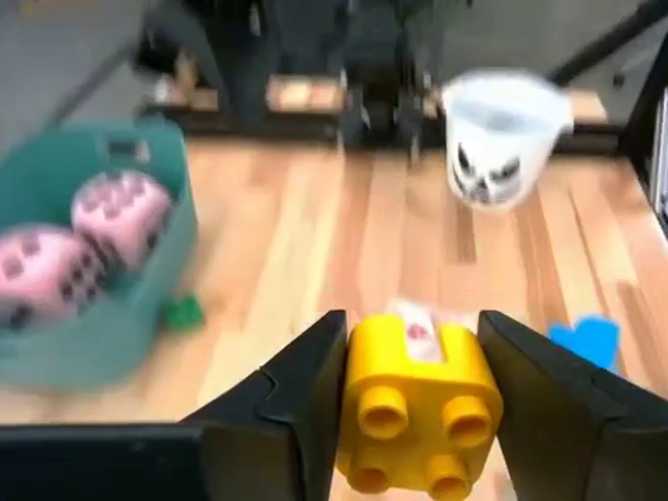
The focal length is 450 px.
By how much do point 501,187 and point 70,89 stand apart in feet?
9.179

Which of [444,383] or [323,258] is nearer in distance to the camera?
[444,383]

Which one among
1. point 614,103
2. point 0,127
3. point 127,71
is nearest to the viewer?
point 614,103

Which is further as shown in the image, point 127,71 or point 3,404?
point 127,71

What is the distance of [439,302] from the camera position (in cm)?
46.9

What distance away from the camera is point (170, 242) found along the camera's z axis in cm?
47.2

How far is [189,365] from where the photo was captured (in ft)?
1.457

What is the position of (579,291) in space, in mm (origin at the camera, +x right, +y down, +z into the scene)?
(265, 44, 463)

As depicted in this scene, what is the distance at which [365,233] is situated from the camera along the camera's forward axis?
549 mm

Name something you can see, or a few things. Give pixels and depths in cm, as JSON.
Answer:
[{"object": "yellow two-stud block", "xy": [414, 404], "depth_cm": 8.3}]

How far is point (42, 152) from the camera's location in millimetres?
526

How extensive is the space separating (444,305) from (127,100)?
2.517m

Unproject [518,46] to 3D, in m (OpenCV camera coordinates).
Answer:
(1.148, -1.269, 2.707)

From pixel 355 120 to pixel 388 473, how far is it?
0.612 metres

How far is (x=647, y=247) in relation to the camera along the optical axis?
0.496 m

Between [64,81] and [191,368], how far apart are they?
2857mm

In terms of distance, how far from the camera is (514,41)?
2.754 metres

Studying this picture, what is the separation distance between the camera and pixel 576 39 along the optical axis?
8.971 ft
